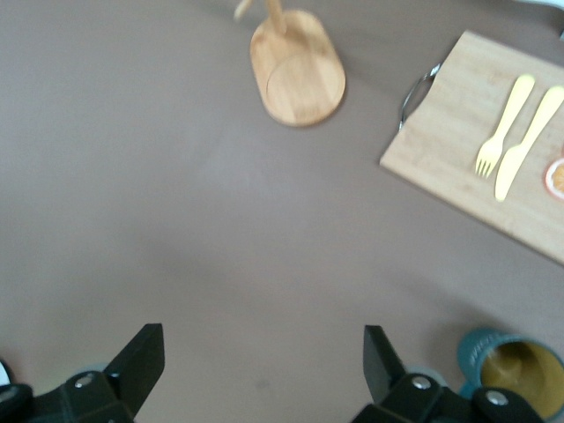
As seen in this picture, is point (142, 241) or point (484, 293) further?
point (142, 241)

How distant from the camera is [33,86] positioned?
695 mm

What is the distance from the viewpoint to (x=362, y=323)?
470 mm

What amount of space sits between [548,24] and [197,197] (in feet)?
1.930

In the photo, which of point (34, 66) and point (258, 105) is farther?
point (34, 66)

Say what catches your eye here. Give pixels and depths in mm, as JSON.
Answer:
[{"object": "cup", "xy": [516, 367], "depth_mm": 394}]

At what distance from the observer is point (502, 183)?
0.450 m

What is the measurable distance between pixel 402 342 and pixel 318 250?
0.548ft

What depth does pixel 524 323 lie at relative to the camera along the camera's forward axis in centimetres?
43.0

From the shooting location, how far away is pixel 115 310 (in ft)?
1.818

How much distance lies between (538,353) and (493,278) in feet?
0.356

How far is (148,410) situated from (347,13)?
0.709m

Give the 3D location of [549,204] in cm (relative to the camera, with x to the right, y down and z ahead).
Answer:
(34.1, -1.4, 43.6)

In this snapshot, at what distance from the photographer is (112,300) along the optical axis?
559mm

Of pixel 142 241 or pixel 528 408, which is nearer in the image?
pixel 528 408

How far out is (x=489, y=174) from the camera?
457mm

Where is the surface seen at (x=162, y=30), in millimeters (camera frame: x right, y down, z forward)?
(-235, -355, 652)

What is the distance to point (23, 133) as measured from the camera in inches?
26.57
